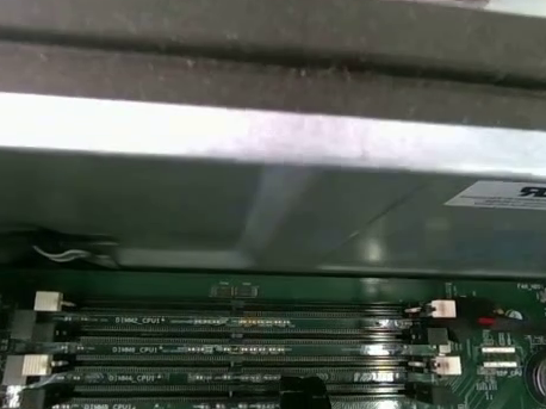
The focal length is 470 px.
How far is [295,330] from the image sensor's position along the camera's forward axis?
0.603 ft

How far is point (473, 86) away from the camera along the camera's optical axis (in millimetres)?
48

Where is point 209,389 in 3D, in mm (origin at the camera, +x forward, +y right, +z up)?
(174, -23, -68)

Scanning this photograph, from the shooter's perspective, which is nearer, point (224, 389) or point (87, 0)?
point (87, 0)

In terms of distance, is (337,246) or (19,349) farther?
(19,349)

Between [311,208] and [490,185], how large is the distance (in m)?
0.038

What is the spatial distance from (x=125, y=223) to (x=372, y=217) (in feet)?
0.233

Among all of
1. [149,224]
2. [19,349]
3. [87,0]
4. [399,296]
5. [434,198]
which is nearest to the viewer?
[87,0]

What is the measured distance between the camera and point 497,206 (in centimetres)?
10.1

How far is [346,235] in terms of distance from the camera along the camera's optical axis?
131mm

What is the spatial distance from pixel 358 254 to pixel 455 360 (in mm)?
57

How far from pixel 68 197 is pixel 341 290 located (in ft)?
0.377

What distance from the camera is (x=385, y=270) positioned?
0.190 m

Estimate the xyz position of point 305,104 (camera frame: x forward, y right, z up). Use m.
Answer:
(0.045, 0.003, 0.010)

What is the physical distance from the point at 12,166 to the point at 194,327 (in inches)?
4.12

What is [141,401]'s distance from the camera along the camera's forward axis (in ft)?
0.560

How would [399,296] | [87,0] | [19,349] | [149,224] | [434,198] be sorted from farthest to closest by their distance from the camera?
[399,296] > [19,349] > [149,224] > [434,198] > [87,0]

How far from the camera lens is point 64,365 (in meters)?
0.165

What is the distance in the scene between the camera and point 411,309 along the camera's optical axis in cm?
18.8

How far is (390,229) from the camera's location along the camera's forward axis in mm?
122

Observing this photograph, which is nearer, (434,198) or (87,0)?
(87,0)

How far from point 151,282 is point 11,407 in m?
0.063

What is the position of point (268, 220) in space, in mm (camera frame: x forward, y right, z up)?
(121, -1, -4)
